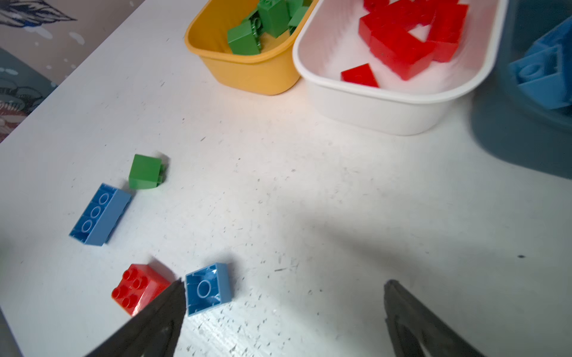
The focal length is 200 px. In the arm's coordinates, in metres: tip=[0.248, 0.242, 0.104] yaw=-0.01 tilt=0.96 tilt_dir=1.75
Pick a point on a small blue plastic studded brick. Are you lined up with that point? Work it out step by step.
Small blue plastic studded brick: at (207, 281)
Going straight down, the gripper lands at: (310, 286)
Offset right in the picture ≈ -0.087 m
Offset up in the picture ≈ 0.003 m
Picture right, in the arm's axes = (cos(yaw), sin(yaw)) = (cos(-0.01), sin(-0.01)) = (1.000, -0.010)
Picture up, in the arm's axes = (-sin(yaw), cos(yaw)) = (0.010, 1.000)
Move = offset right × picture right + offset up × picture up = -0.087 × (1.000, -0.010) + 0.003 × (0.010, 1.000) = (-0.087, 0.004) m
Target = tip + move = (0.248, 0.242) + (-0.087, 0.004) = (0.161, 0.246) m
Length of the move = √((-0.087)² + 0.004²) = 0.087 m
Lined up (within 0.02 m)? 0.087 ≥ 0.02, so no
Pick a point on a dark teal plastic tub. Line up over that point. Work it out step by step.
Dark teal plastic tub: at (523, 133)
Going straight down, the gripper lands at: (310, 286)
Offset right in the picture ≈ 0.164 m
Offset up in the picture ≈ 0.091 m
Picture right, in the arm's axes = (cos(yaw), sin(yaw)) = (cos(-0.01), sin(-0.01)) = (1.000, -0.010)
Picture up, in the arm's axes = (-sin(yaw), cos(yaw)) = (0.010, 1.000)
Move = offset right × picture right + offset up × picture up = 0.164 × (1.000, -0.010) + 0.091 × (0.010, 1.000) = (0.165, 0.089) m
Target = tip + move = (0.248, 0.242) + (0.165, 0.089) = (0.413, 0.331) m
Length of the move = √(0.165² + 0.089²) = 0.187 m
Lined up before the move (within 0.02 m)? 0.187 ≥ 0.02, so no
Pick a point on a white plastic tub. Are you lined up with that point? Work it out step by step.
White plastic tub: at (402, 108)
Going straight down, the gripper lands at: (310, 286)
Offset right in the picture ≈ 0.090 m
Offset up in the picture ≈ 0.121 m
Picture right, in the arm's axes = (cos(yaw), sin(yaw)) = (cos(-0.01), sin(-0.01)) = (1.000, -0.010)
Picture up, in the arm's axes = (-sin(yaw), cos(yaw)) = (0.010, 1.000)
Move = offset right × picture right + offset up × picture up = 0.090 × (1.000, -0.010) + 0.121 × (0.010, 1.000) = (0.091, 0.120) m
Target = tip + move = (0.248, 0.242) + (0.091, 0.120) = (0.339, 0.362) m
Length of the move = √(0.091² + 0.120²) = 0.151 m
Lined up (within 0.02 m)? 0.151 ≥ 0.02, so no
